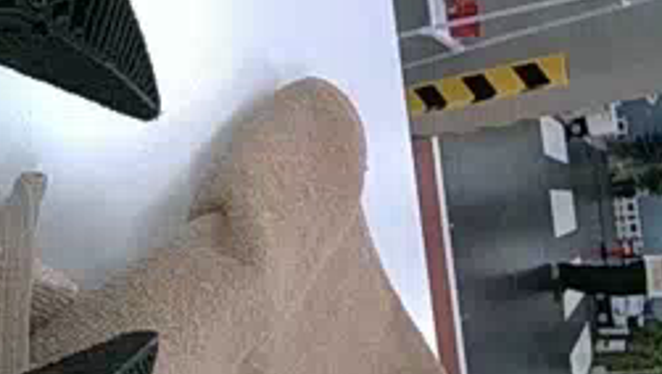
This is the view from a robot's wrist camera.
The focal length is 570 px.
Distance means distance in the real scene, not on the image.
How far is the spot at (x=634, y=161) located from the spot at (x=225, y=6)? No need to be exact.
~12654 millimetres
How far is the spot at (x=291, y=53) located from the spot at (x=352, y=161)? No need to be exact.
~96 millimetres
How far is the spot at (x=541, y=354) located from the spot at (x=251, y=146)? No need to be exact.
~5131 millimetres
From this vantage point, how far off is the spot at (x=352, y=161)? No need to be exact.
~370 millimetres
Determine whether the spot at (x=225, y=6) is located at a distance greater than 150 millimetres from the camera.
yes
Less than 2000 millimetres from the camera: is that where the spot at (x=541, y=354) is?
no
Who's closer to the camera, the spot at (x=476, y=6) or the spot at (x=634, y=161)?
the spot at (x=476, y=6)
